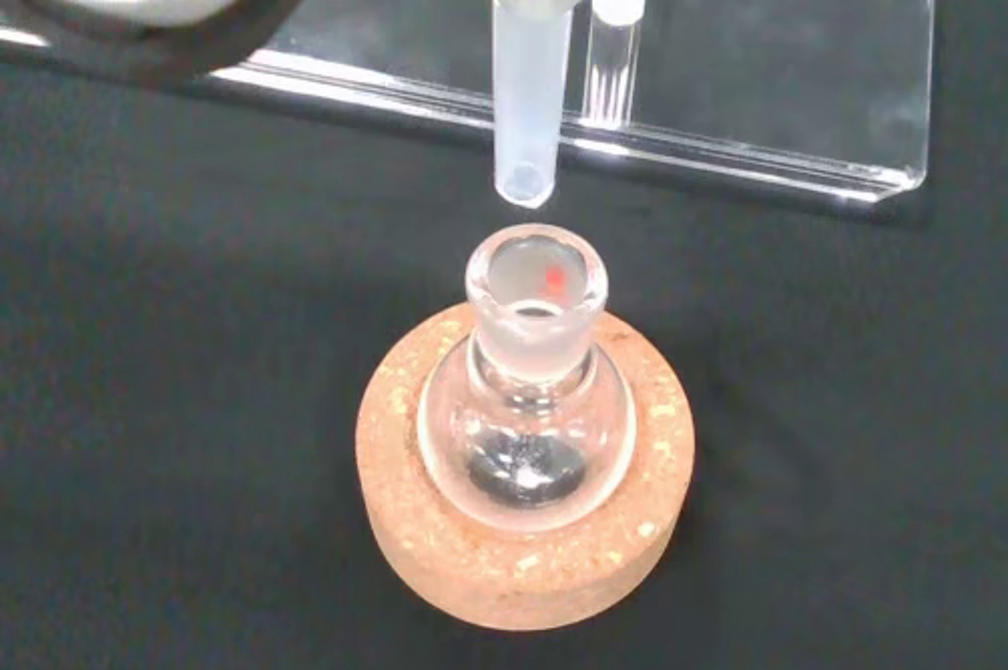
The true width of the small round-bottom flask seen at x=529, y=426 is 4.4 centimeters.
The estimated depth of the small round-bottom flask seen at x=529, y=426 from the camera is 26.4 centimeters.
